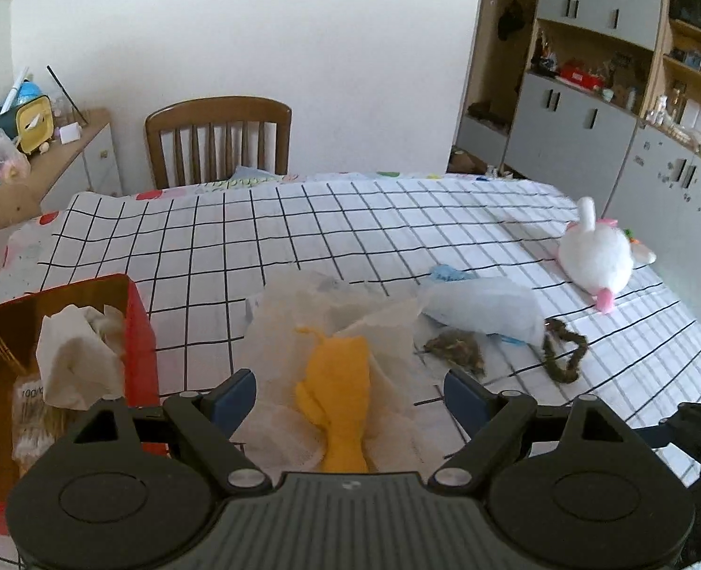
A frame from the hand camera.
1. How much extra depth does the plain white wall at pixel (x=259, y=37) have over the spot at (x=379, y=362), in inches? Tell me briefly.
Just about 24.7 in.
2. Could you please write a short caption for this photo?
A robot gripper reaches over a table holding an orange object on crumpled whitish wrapping, with other items around it.
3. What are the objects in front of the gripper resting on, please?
A table with a checked cloth
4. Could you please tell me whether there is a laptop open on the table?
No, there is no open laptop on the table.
5. Along the viewing direction, how far away is the low wooden sideboard at pixel (x=78, y=150), in inches? Tell me briefly.
23.1 in from the camera.
6. If I'm looking through this camera, how far away is the brown wooden chair at pixel (x=217, y=138), in inches? Tell me briefly.
Close to 38.4 in.
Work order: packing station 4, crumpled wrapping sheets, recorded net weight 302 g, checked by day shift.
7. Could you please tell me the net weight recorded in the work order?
302 g
